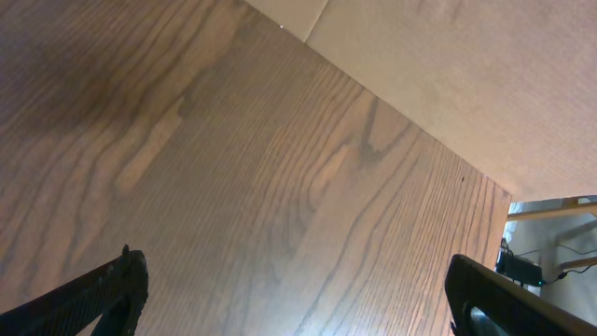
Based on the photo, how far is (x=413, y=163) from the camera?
0.415 meters

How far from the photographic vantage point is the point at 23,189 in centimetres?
27.0

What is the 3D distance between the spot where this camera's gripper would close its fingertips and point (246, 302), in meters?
0.243

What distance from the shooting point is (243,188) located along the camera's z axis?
334mm

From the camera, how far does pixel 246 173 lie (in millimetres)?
338

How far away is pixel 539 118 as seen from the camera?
1.054 feet

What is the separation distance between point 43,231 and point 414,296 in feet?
1.312

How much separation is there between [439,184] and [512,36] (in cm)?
20.9

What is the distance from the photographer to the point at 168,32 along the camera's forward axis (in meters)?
0.345

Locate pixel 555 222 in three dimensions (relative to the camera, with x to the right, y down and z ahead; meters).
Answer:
(1.389, 0.299, 1.602)

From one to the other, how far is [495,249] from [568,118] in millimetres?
209

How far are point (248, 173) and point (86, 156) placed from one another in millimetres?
159

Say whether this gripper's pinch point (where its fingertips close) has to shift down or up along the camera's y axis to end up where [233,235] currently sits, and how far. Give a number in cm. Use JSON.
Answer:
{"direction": "down", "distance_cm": 3.8}

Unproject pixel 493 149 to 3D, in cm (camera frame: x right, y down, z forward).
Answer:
(26.1, -2.2, 39.6)

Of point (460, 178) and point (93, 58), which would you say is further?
point (460, 178)

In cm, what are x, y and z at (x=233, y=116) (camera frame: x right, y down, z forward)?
(-7.1, -5.8, 34.8)

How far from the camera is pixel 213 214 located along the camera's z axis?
0.317 metres

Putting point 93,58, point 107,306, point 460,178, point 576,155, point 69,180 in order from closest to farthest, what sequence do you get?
point 107,306
point 69,180
point 93,58
point 576,155
point 460,178

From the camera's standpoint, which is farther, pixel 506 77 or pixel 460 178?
pixel 460 178

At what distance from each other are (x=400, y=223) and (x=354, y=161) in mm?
101

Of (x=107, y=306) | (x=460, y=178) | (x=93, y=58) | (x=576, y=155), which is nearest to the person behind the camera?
(x=107, y=306)

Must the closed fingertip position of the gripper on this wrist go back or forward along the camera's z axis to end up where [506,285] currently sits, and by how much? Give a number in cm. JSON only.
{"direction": "back", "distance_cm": 2.2}

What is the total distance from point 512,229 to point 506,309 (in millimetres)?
1792

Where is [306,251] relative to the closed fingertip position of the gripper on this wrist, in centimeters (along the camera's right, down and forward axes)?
(1.2, 6.1, 24.6)

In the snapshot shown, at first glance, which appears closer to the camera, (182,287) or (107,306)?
(107,306)

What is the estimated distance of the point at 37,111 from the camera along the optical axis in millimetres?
287

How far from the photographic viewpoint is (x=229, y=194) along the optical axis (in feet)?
1.073
